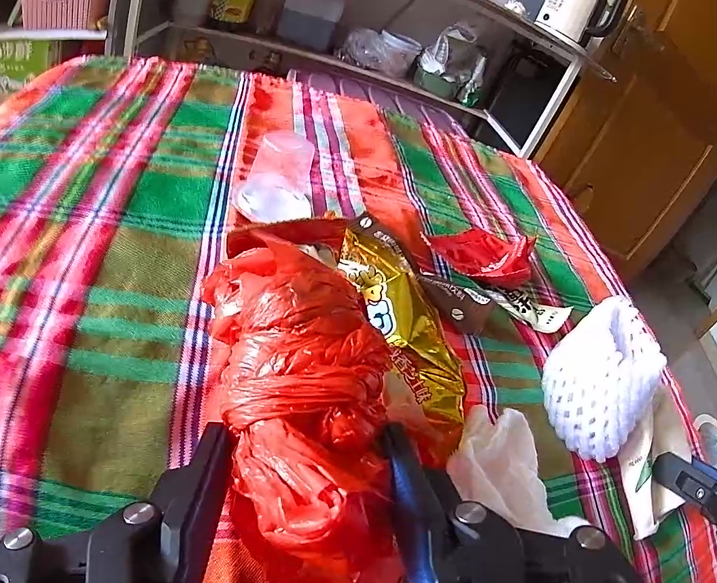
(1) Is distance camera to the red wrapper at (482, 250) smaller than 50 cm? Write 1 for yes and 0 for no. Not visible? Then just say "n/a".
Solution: 1.
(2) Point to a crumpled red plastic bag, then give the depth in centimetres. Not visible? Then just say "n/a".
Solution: (305, 393), 9 cm
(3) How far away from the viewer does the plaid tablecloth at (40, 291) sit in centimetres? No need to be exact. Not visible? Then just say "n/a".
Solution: ~14 cm.
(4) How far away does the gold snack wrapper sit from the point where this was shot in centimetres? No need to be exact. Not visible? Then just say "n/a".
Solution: ~17 cm.
